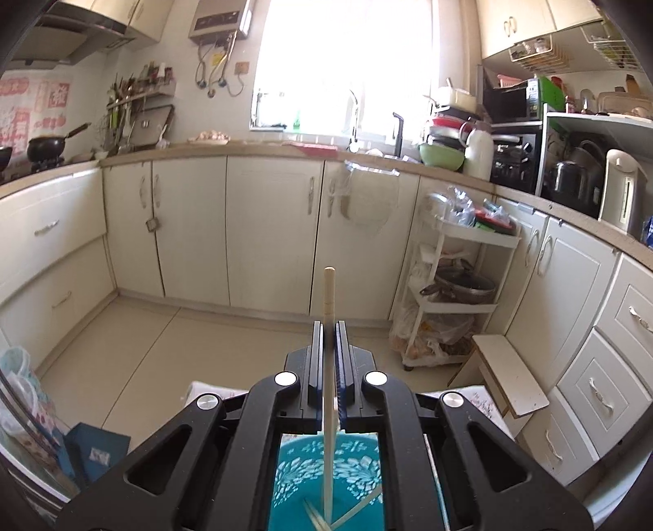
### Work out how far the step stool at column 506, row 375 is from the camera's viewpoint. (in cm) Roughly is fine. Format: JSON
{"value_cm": 58}

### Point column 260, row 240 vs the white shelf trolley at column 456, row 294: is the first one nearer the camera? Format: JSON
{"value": false}

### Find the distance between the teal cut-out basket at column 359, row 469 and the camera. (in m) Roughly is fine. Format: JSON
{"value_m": 0.15}

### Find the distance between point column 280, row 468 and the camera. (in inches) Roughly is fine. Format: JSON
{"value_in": 6}

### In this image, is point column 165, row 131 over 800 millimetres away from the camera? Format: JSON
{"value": true}

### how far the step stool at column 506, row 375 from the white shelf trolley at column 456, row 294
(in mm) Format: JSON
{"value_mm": 346}

